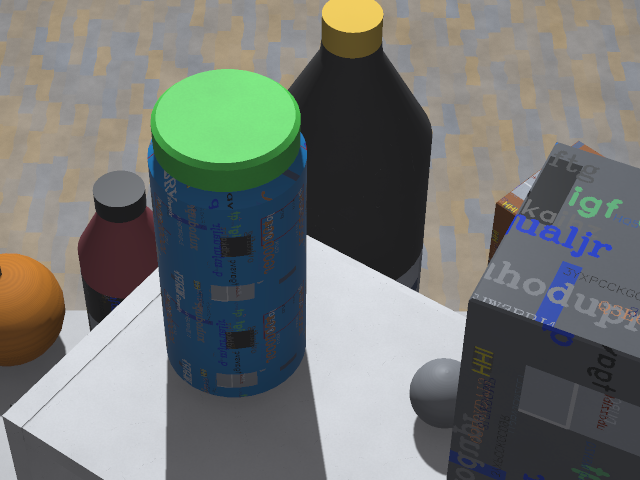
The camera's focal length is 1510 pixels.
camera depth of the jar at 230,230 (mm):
575
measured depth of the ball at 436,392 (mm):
628
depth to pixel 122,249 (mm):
880
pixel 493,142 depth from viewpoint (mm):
2038
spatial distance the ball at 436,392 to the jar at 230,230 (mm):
119
